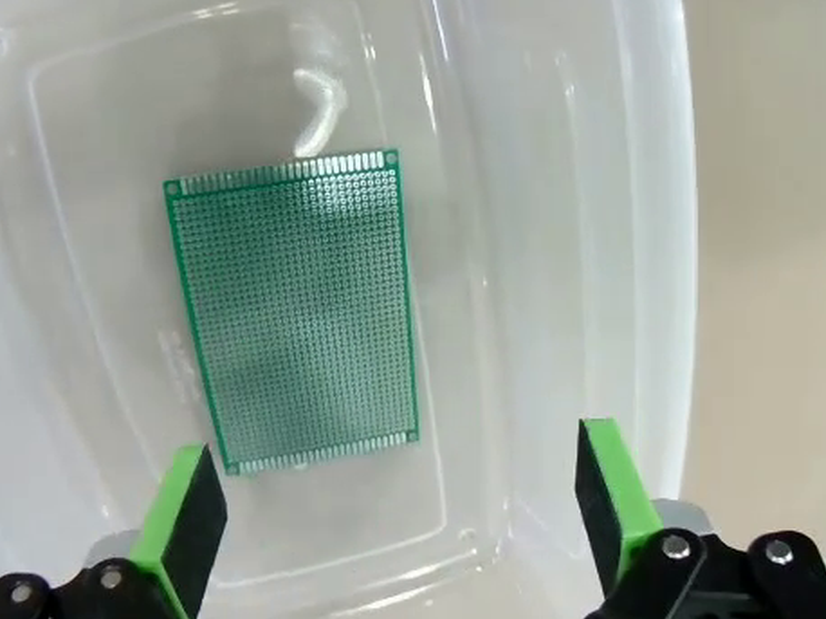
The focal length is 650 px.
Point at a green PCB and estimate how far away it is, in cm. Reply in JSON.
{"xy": [294, 313], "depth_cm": 23.4}
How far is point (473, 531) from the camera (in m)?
0.293
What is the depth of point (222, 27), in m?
0.199
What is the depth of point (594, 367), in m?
0.192
